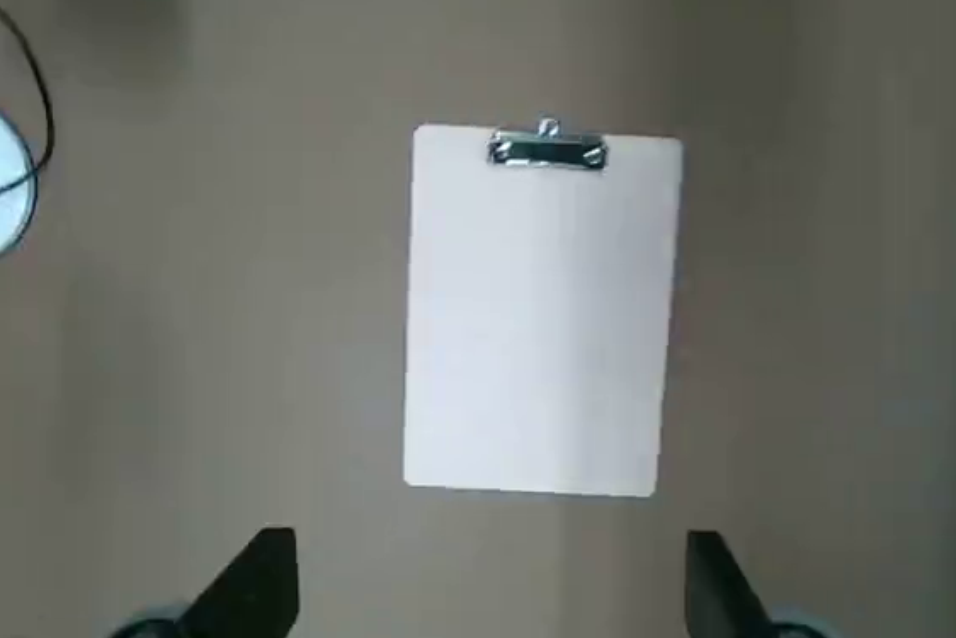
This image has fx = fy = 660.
Prompt: How far forward, along the gripper's axis, is the paper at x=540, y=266 from the tips of the jaws? Roughly is fine.
Response: 41 cm or so.

Prompt: How far forward, along the gripper's axis, is the small metal clip from the tips of the jaws? Roughly is fine.
Response: 41 cm or so.

Prompt: Shift needed to aim at the small metal clip, excluding any forward motion? Roughly is fine.
Response: Move 1 cm right and 15 cm up to align with the small metal clip.

Prompt: L/R offset to the paper from the tips? Roughly is fine.
Response: 1 cm right to line up with the paper.

Prompt: How far vertically does the paper sit from the gripper's forward line, in the gripper's own frame? Roughly is fine.
Response: Nudge it 5 cm up.

